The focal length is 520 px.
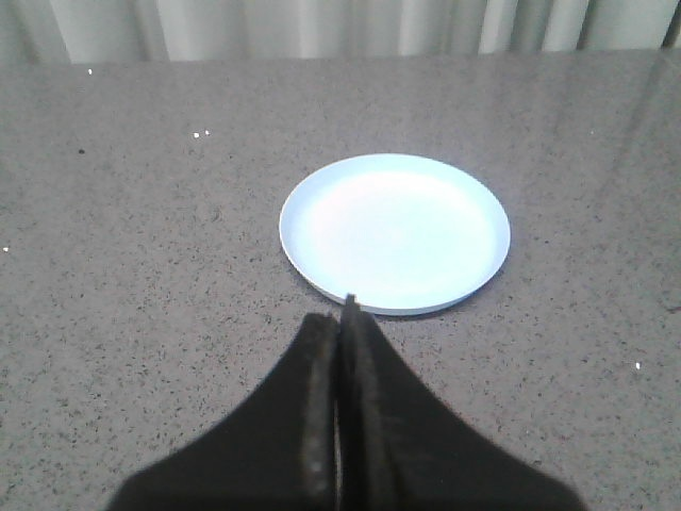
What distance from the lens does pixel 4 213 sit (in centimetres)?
46.4

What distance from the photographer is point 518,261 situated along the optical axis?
1.363 feet

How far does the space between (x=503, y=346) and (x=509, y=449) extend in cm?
7.2

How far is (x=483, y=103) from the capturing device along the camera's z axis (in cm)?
59.3

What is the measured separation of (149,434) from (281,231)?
0.561 feet

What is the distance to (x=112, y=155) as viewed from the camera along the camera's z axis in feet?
1.73

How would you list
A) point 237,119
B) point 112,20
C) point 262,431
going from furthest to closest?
point 112,20, point 237,119, point 262,431

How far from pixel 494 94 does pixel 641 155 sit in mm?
172

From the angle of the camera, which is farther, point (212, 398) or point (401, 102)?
point (401, 102)

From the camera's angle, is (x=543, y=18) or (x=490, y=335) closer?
(x=490, y=335)

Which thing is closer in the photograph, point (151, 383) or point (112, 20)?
point (151, 383)

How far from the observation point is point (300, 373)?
91mm

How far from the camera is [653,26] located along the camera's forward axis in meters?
0.69

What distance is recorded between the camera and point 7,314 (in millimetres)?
382

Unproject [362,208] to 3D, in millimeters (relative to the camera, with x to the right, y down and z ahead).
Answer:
(19, -21, 465)

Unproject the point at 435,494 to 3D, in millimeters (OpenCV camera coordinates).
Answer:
(10, 29, 58)

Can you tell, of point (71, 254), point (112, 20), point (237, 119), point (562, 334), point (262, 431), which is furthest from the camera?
point (112, 20)

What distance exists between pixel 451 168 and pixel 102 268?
0.31m

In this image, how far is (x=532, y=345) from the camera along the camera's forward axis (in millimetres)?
358

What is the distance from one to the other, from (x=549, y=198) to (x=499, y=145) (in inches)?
3.54

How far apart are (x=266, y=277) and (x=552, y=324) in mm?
213

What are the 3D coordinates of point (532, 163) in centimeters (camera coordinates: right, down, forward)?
(18.6, -6.7, 50.9)

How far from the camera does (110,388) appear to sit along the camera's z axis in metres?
0.34
